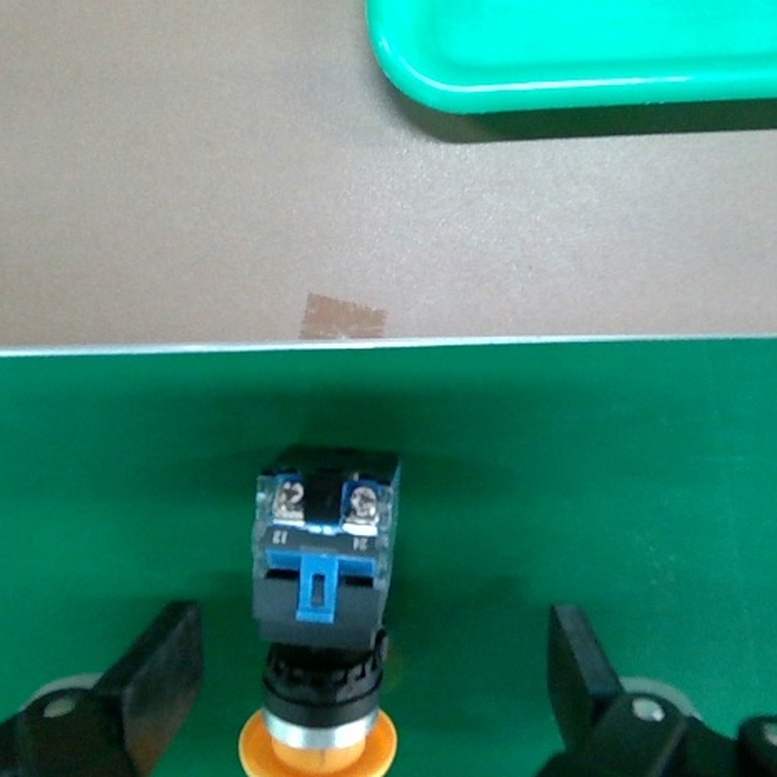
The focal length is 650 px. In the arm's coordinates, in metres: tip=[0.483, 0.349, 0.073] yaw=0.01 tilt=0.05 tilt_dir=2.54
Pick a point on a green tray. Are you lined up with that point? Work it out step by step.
Green tray: pixel (469, 50)
Going straight down, the gripper lands at: (380, 626)
Error right in the image ≈ 0.027 m
Error up in the image ≈ 0.171 m
Image right, in the arm's axes = (cos(yaw), sin(yaw)) = (cos(0.01), sin(0.01)) = (1.000, 0.010)
Image up, in the arm's axes = (-sin(yaw), cos(yaw)) = (-0.010, 1.000)
Move = error right × image right + error up × image up = 0.027 × (1.000, 0.010) + 0.171 × (-0.010, 1.000) = (0.025, 0.171) m
Target = tip + move = (0.483, 0.349) + (0.025, 0.171) = (0.508, 0.520) m
Distance to move = √(0.025² + 0.171²) = 0.173 m
Lined up (within 0.02 m)? 0.173 ≥ 0.02, so no
